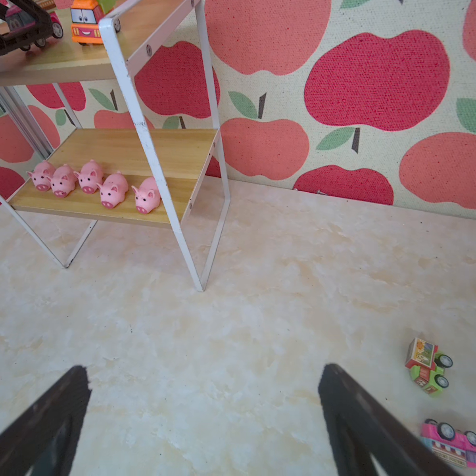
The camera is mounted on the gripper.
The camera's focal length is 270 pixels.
Answer true or false: the pig at (148, 195) is to the right of the green-and-orange toy truck at (428, 362).
false
To push the green-and-orange toy truck at (428, 362) away from the pig at (148, 195), should I put my hand on the right or left side of the green-and-orange toy truck at (428, 362), as seen from the camera?
left
If pixels are streamed from the bottom row upward, does the green-and-orange toy truck at (428, 362) arrive before the pink truck at (457, 447)?
no
